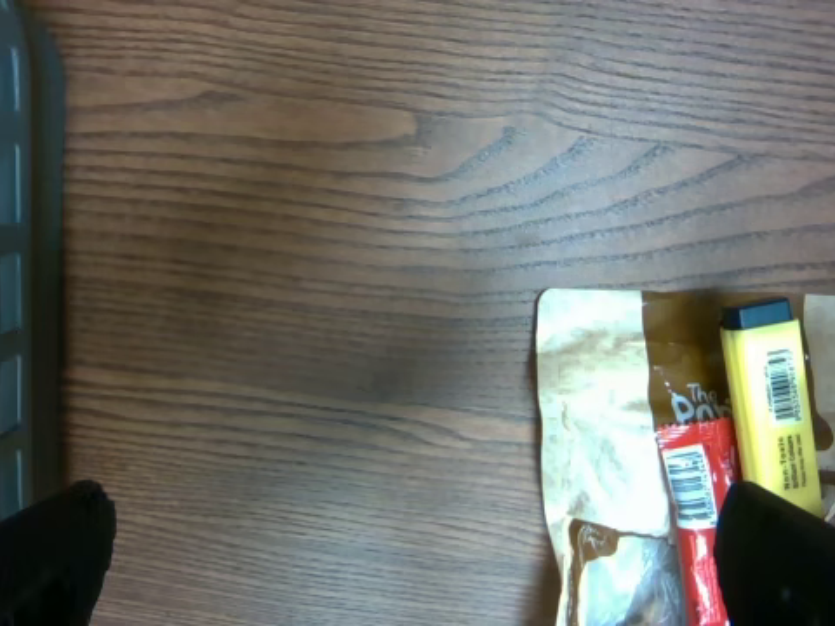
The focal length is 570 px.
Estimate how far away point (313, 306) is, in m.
0.244
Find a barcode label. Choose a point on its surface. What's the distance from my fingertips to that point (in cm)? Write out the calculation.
Where the fingertips would meet: at (397, 514), depth ≈ 9.5 cm
Barcode label: at (783, 402), depth ≈ 20.4 cm
Forward = object depth − fingertip depth = 20.4 − 9.5 = 10.9 cm
Right of the fingertips ≈ 14.0 cm
Down from the fingertips ≈ -0.1 cm
Distance = √(forward² + right² + down²) = √(10.9² + 14.0² + (-0.1)²) = 17.7 cm
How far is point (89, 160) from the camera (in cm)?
23.3
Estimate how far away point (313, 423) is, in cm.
25.3
